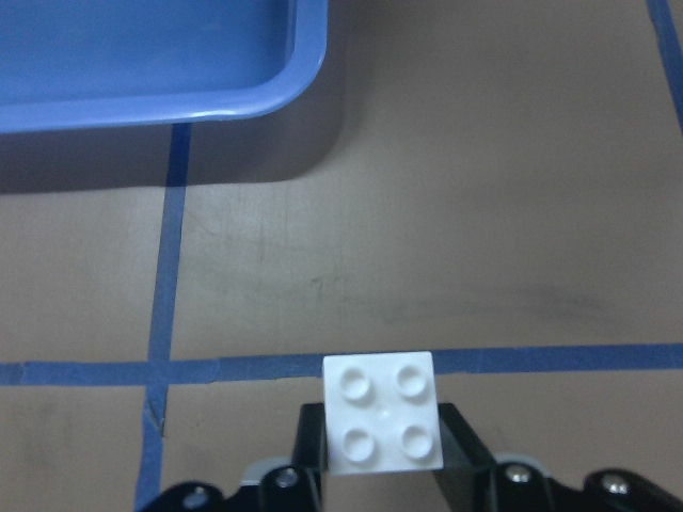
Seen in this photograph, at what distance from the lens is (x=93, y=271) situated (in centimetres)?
23.0

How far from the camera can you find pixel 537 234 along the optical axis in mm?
214

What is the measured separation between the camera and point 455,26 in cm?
25.4

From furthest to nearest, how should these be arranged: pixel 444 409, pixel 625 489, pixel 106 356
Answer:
pixel 106 356 → pixel 444 409 → pixel 625 489

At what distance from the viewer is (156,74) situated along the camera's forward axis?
0.859 ft

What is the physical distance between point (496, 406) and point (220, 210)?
5.81 inches

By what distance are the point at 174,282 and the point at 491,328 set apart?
13.9 centimetres

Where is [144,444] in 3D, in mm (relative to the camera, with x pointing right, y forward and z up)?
(-81, 202, -77)

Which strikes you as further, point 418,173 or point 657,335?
point 418,173

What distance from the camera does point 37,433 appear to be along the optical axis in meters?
0.208

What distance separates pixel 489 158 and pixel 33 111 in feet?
0.680

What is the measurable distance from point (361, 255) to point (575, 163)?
4.12 inches

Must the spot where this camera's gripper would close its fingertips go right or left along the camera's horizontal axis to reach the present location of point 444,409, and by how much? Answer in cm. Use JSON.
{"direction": "right", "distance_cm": 1.9}

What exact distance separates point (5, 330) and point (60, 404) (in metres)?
0.046

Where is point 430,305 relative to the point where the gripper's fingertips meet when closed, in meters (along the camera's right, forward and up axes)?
(0.025, 0.048, 0.037)

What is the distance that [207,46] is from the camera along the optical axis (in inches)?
10.40

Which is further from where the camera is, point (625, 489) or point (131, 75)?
point (131, 75)

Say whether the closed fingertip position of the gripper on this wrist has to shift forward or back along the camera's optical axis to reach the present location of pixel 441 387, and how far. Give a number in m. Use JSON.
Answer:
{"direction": "forward", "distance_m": 0.037}

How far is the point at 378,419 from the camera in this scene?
0.139 metres

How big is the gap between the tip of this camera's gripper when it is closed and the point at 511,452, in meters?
0.060

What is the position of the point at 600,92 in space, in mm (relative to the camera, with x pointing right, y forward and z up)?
(121, 233, 77)

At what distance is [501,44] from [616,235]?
11.0cm

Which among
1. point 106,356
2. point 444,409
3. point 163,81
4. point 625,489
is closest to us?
point 625,489

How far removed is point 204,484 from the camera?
111 millimetres

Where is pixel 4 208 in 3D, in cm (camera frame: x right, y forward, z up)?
(-16.9, 24.6, 2.4)

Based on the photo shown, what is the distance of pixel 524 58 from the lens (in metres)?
0.243
